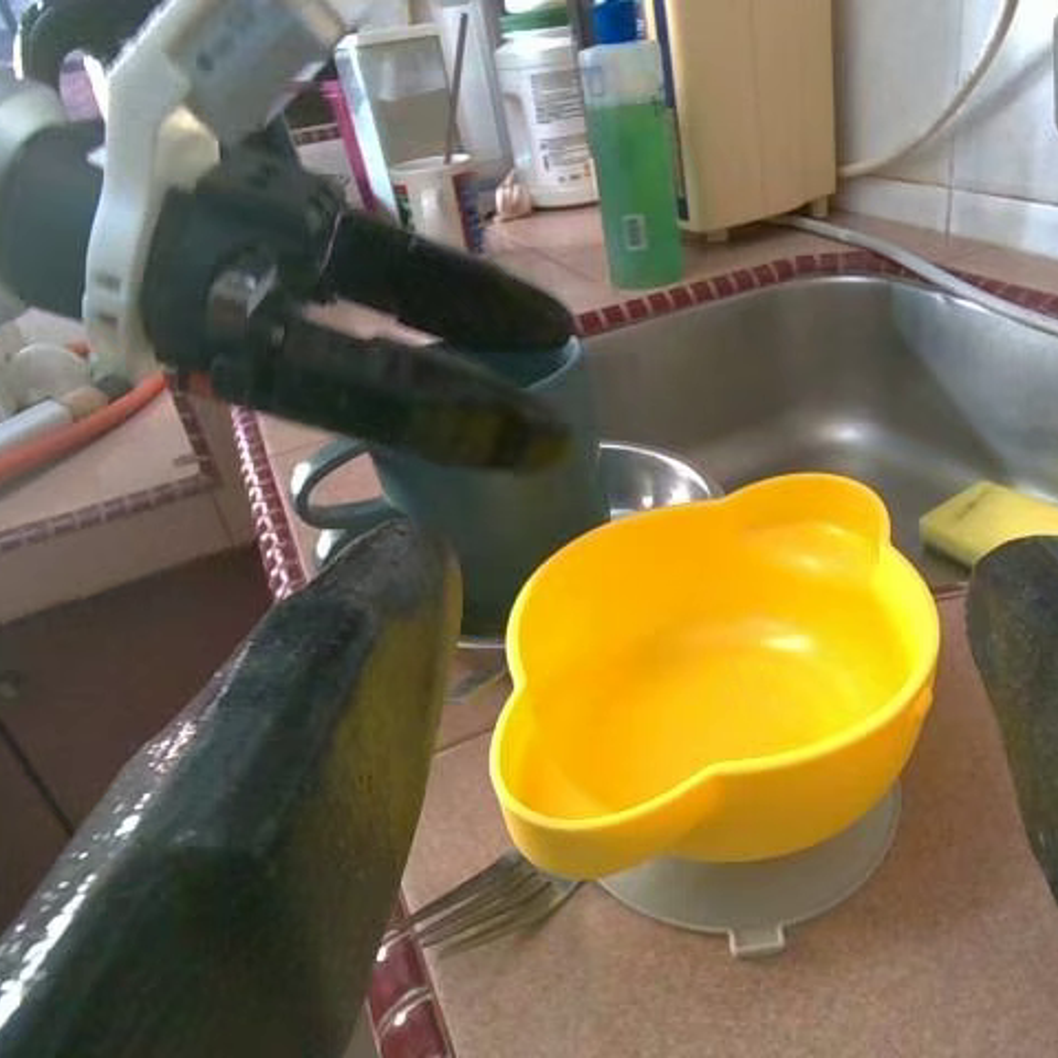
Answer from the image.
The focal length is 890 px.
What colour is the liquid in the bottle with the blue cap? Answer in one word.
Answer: Green
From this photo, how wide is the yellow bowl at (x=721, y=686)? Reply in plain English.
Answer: Maybe 4.3 inches.
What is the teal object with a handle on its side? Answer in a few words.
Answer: A mug
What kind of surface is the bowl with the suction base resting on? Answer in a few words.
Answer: A tiled kitchen counter
